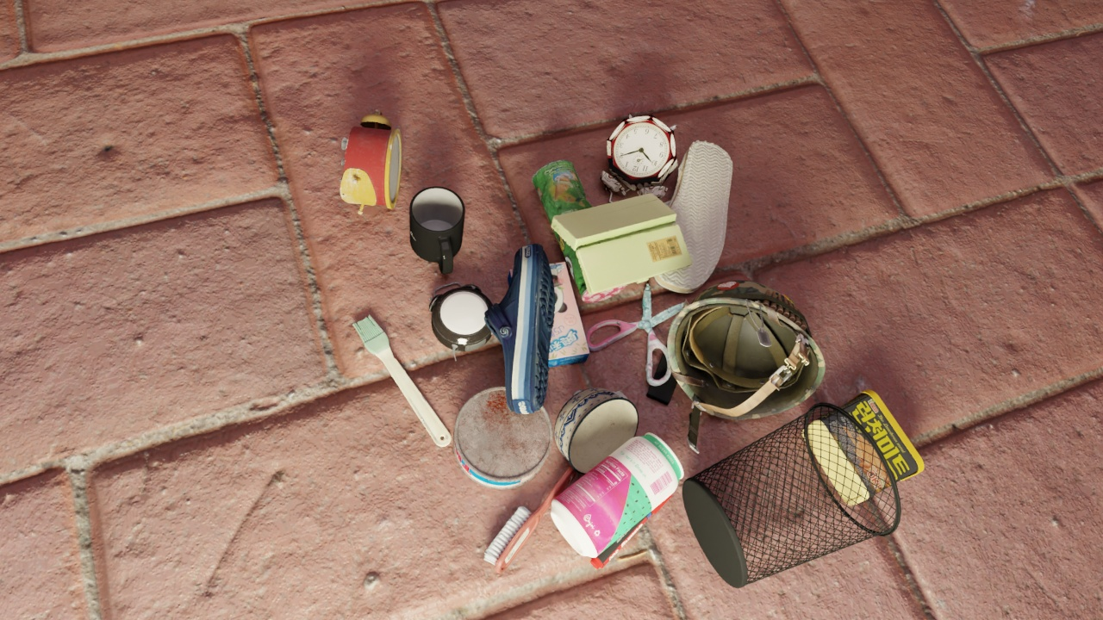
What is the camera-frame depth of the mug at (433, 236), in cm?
114.7
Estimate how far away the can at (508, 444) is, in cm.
105.3
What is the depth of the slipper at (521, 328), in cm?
106.0
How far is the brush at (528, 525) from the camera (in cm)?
102.2
